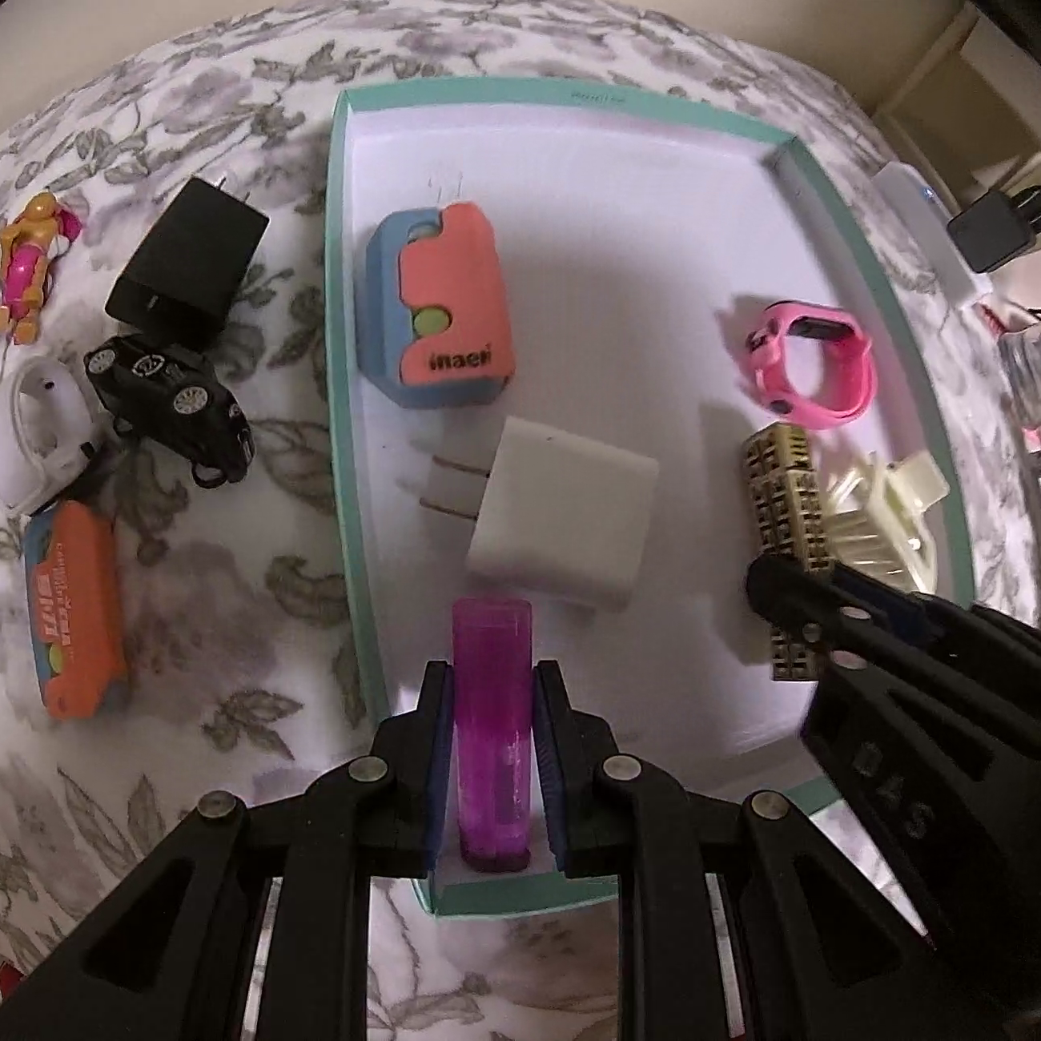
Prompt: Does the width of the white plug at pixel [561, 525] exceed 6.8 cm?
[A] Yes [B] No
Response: [B]

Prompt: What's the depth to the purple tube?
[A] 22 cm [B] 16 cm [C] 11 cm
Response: [C]

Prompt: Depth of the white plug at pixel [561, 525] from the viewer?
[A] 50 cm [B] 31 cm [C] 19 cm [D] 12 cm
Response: [D]

